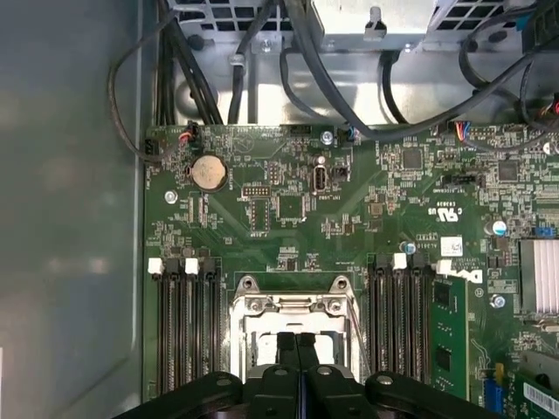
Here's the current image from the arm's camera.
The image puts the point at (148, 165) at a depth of 21.1 cm.
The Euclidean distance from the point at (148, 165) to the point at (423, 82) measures 18.3 cm.
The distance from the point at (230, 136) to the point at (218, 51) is 6.6 cm.
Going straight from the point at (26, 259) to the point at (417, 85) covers 22.9 cm.
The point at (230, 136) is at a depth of 21.1 cm.
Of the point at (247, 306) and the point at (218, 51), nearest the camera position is the point at (247, 306).
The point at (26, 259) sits 11.6 cm from the camera.
